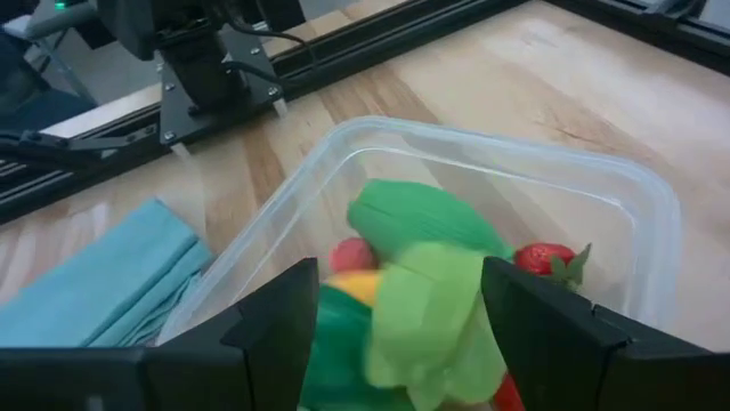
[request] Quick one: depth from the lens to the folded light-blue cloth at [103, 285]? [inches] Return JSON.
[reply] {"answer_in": 10.0}
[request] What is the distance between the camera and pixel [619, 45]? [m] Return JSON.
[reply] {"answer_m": 0.326}
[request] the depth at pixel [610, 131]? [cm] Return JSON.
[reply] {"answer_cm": 26.4}
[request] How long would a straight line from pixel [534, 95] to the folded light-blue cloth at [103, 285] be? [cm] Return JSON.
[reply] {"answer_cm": 35.9}
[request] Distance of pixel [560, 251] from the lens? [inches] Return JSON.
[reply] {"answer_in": 7.1}
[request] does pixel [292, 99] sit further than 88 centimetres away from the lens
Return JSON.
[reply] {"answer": false}
